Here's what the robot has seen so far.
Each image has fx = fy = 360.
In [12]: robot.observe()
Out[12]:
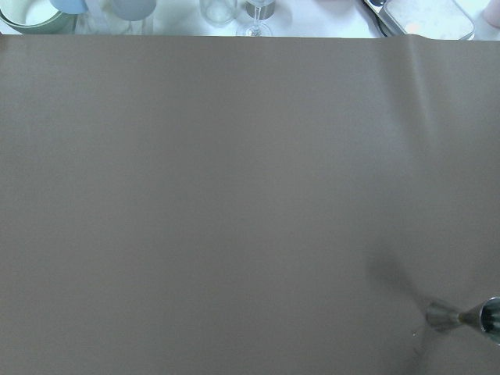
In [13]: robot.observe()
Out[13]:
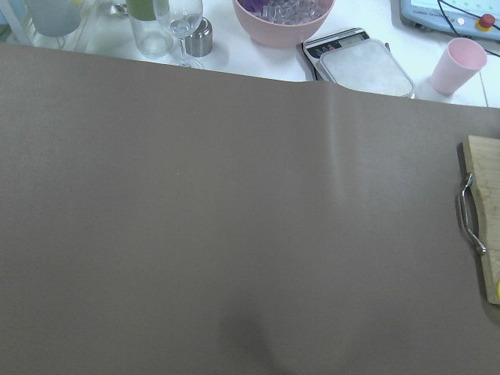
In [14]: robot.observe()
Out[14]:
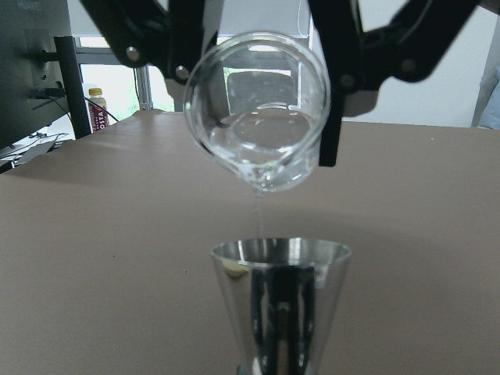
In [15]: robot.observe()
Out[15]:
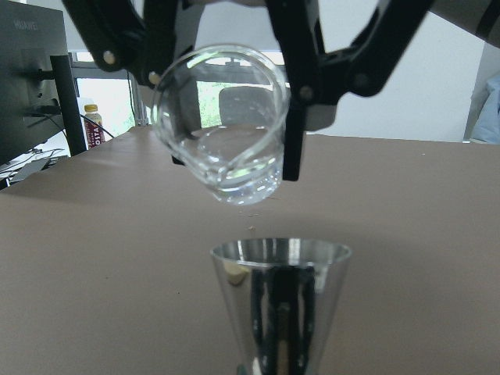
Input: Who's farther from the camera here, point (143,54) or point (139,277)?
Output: Point (139,277).
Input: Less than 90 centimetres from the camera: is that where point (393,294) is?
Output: Yes.
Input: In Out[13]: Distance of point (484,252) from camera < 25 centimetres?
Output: No.
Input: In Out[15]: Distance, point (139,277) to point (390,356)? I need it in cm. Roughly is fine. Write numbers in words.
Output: Twenty-nine centimetres.
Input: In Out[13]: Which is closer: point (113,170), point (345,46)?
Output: Point (113,170).
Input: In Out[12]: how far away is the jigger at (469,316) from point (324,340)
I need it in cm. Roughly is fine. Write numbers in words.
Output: Eighteen centimetres.
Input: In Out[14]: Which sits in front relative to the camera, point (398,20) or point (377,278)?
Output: Point (398,20).
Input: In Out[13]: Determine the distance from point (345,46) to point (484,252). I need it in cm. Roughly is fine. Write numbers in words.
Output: Forty-six centimetres.
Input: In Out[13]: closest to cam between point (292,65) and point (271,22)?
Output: Point (271,22).
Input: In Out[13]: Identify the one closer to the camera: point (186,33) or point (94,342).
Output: Point (94,342).
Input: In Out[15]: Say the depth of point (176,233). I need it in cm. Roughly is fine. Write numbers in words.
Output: Fifty-four centimetres.
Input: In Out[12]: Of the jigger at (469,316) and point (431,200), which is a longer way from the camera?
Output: Point (431,200).
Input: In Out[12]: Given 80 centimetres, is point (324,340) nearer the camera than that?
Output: Yes.
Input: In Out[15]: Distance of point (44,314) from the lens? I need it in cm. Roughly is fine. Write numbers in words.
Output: Thirty-eight centimetres.
